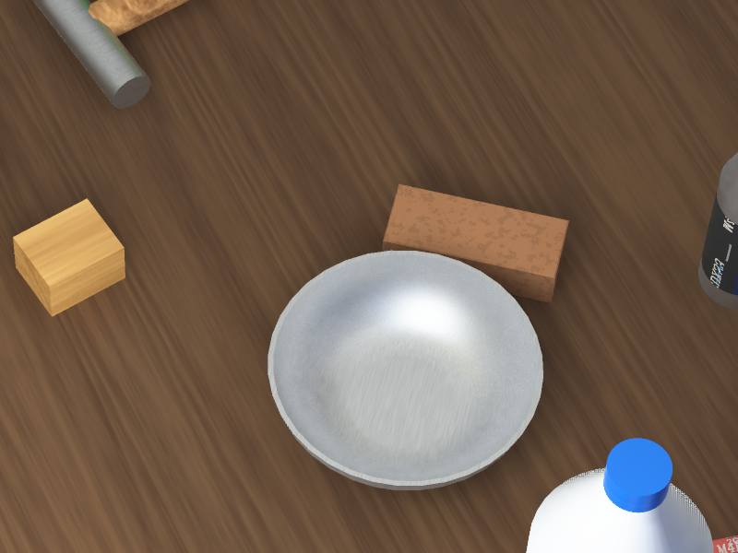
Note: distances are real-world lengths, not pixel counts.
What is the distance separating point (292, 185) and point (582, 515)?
0.477m

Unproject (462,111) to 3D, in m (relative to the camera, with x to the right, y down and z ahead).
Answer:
(0.056, -0.099, 1.957)

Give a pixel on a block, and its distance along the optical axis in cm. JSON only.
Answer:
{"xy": [69, 257], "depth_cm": 185.1}

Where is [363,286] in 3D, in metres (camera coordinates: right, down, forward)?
(-0.003, 0.006, 1.854)

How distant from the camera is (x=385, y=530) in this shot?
179.9cm

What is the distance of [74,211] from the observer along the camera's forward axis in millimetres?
1868

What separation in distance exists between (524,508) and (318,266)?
196 millimetres

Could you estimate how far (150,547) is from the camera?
1788 mm

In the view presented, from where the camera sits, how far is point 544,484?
1.819 m

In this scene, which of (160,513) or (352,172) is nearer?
(160,513)

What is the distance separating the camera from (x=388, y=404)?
1839mm

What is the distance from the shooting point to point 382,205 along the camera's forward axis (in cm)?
191.7

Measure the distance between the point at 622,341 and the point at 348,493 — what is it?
189 millimetres

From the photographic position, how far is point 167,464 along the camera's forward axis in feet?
5.959

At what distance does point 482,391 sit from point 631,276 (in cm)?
12.4

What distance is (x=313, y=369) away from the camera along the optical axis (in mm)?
1840

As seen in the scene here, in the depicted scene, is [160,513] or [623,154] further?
[623,154]

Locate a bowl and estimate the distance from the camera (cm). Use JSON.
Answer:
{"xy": [405, 370], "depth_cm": 185.1}
